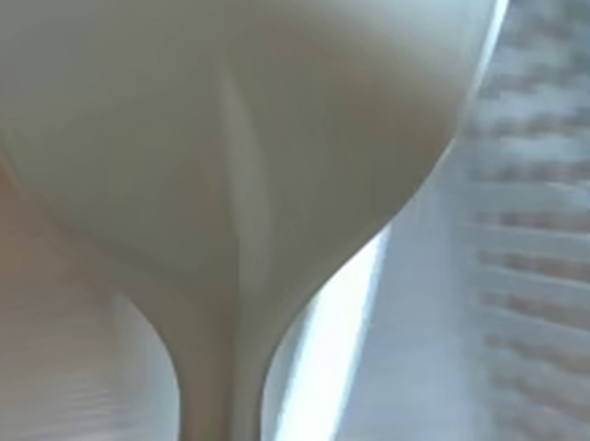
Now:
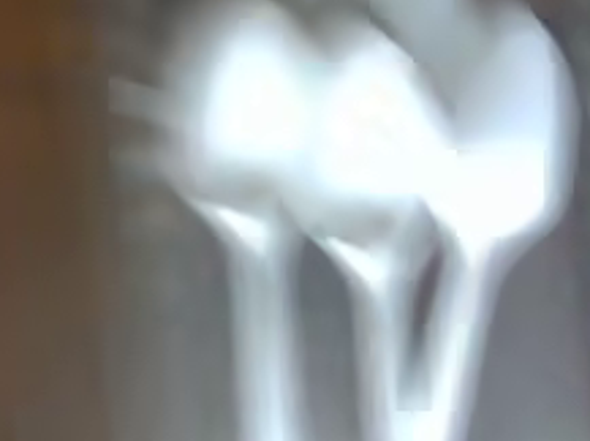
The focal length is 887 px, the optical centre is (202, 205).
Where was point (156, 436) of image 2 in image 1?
[105, 346]
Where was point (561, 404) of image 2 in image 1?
[437, 312]
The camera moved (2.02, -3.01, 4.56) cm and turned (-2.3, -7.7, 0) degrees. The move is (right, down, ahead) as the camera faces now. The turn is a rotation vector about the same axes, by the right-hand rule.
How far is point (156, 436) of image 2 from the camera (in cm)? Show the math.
In image 1: (105, 346)
Lens distortion: small
Without the rotation = (105, 346) rotated by (2.3, 7.7, 0) degrees = (225, 309)
Parallax in y = 309 - 436 = -127 px
Pixels from centre = 309 - 205 = 104 px
Depth = (focal length * move down - pixels from centre * move ahead) / parallax = (887 * (-3.01) - 104 * 4.56) / (-127) = (-2669.87 - 474.24) / (-127) = -3144.11 / (-127) = 24.8 cm
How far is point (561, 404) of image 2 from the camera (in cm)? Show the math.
In image 1: (437, 312)
Lens distortion: small
Without the rotation = (437, 312) rotated by (2.3, 7.7, 0) degrees = (569, 280)
Parallax in y = 280 - 404 = -124 px
Pixels from centre = 280 - 205 = 75 px
Depth = (focal length * move down - pixels from centre * move ahead) / parallax = (887 * (-3.01) - 75 * 4.56) / (-124) = (-2669.87 - 342) / (-124) = -3011.87 / (-124) = 24.3 cm
